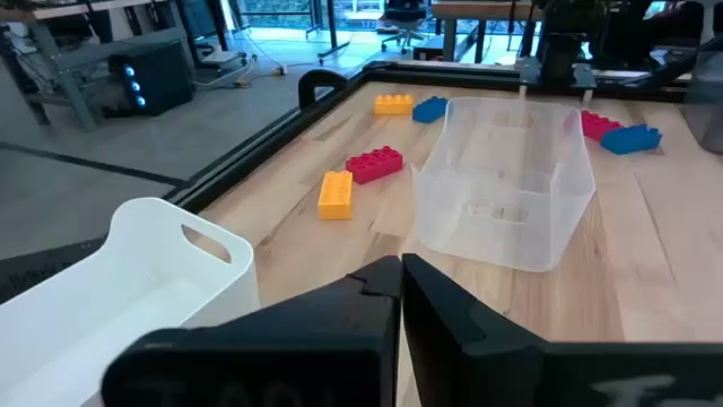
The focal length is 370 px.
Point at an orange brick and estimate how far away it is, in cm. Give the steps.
Position in the image: (334, 197)
Endpoints: (320, 194), (351, 195)
Size in the image = sqrt((351 - 320)^2 + (195 - 194)^2) = 31 px
True size: about 3.2 cm
Distance from the camera = focal length * true size / size in the image = 370 * 3.2 / 31 = 38.2 cm
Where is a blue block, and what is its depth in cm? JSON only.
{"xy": [430, 109], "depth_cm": 58.8}
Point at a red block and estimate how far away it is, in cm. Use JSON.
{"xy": [375, 164], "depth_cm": 43.9}
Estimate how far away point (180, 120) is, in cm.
297.4
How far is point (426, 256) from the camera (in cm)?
32.8
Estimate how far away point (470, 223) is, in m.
0.304
